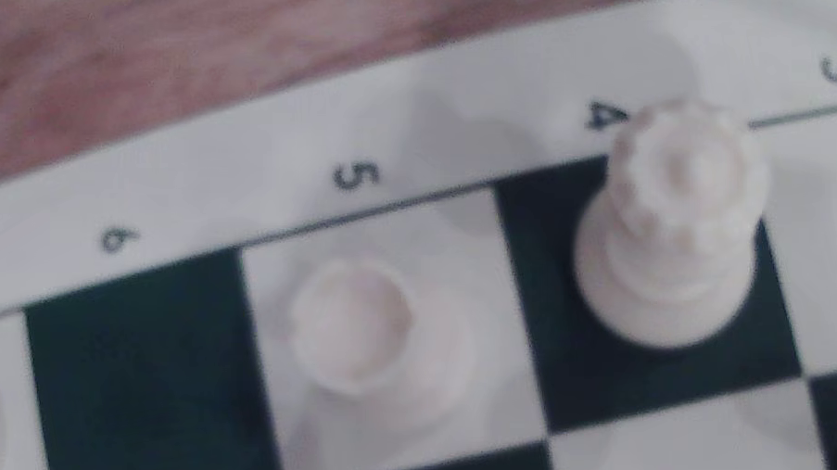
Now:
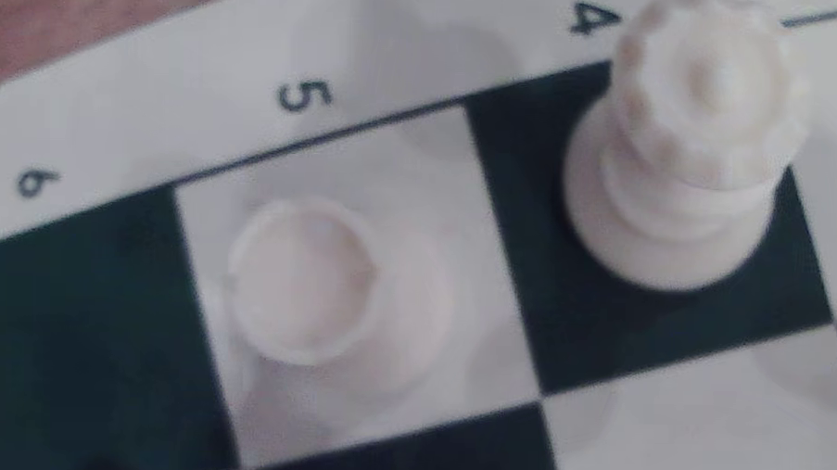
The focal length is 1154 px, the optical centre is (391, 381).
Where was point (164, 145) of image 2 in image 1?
[232, 211]
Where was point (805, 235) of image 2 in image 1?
[780, 300]
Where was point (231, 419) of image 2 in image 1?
[279, 448]
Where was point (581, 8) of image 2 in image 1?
[596, 108]
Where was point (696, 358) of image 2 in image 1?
[682, 406]
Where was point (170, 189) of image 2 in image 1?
[236, 251]
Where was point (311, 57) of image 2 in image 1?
[364, 143]
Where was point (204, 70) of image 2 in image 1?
[268, 149]
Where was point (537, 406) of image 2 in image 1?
[544, 444]
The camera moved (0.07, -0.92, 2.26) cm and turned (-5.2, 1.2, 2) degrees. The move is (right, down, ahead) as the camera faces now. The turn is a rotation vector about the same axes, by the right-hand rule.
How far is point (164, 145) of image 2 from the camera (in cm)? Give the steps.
Same point in image 1: (232, 211)
Lens distortion: too large to triangulate
Estimated depth ≈ 14.1 cm
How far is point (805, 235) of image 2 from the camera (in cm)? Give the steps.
Same point in image 1: (780, 300)
Lens distortion: too large to triangulate
Estimated depth ≈ 12.9 cm
